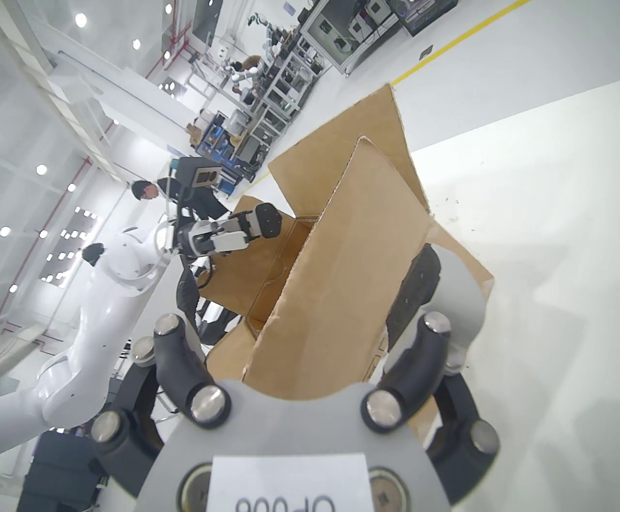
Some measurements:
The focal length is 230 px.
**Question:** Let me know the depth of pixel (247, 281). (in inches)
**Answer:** 17.7 in

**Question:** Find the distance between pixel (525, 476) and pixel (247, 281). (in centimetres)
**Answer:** 44.0 cm

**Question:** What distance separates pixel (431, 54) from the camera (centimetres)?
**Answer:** 176.3 cm

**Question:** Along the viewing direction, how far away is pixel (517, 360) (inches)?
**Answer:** 9.0 in

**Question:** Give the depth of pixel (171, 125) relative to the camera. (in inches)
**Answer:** 192.9 in

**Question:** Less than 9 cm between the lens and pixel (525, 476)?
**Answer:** No

